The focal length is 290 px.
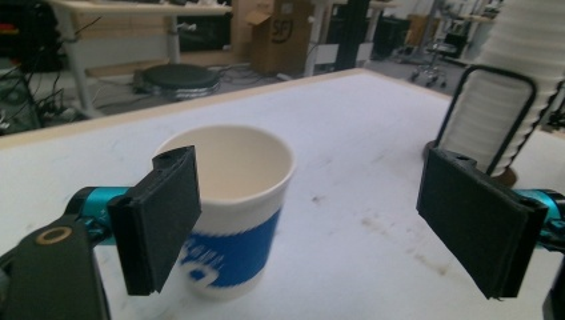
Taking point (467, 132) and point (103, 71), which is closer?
point (467, 132)

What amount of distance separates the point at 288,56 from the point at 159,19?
3.739ft

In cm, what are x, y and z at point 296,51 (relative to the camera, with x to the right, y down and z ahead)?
(12.8, -100.5, 268.1)

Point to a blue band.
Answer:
(233, 255)

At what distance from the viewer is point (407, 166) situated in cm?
35.7

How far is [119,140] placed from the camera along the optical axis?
332mm

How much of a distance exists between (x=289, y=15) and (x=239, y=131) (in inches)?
101.78

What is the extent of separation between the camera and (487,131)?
31.0 centimetres

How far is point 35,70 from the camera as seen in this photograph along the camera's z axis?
179.4 cm

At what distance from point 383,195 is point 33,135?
0.391 m

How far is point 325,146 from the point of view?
1.238 ft

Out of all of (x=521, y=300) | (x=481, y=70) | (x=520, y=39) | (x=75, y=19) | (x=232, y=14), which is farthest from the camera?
(x=232, y=14)

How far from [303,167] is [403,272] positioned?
5.91 inches

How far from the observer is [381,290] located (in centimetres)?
20.5

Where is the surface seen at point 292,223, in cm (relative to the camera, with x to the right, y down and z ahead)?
(0.9, 5.5, 25.2)

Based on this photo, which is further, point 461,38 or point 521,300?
point 461,38

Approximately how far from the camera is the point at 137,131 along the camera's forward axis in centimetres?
35.6

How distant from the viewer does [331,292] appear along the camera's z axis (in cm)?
19.9
